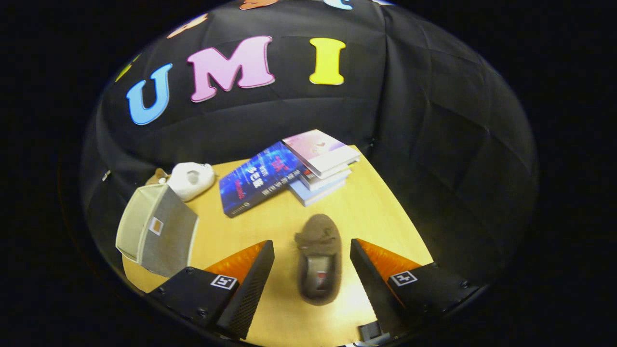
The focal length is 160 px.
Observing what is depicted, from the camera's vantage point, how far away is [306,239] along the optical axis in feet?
0.904

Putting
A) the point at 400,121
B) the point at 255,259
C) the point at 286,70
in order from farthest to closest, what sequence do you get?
the point at 400,121
the point at 286,70
the point at 255,259

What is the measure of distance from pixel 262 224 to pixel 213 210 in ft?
0.628

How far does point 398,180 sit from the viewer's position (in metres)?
0.794

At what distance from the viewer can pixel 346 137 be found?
31.87 inches

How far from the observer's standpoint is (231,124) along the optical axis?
0.578 m

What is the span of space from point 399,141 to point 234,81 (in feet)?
2.716

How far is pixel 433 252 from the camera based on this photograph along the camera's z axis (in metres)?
0.574

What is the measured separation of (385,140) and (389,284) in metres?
0.881

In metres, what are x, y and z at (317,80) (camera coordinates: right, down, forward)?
(0.020, -0.490, 0.552)

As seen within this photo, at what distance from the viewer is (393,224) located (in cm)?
34.8

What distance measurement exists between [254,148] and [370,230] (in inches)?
24.46

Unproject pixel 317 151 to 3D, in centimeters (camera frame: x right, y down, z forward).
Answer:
(1.5, -10.0, 48.2)

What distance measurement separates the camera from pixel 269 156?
483mm

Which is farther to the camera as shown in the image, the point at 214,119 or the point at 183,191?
the point at 214,119

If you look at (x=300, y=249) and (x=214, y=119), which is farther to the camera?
(x=214, y=119)

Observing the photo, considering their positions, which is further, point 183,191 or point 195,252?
point 183,191

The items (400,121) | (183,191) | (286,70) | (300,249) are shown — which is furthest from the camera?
(400,121)

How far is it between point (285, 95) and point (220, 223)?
0.599m

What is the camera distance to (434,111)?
1.501 ft

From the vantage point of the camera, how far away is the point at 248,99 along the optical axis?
1.738 ft

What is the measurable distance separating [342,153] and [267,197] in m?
0.274

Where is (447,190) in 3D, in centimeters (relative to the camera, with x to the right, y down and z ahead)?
(58.7, 5.4, 50.4)
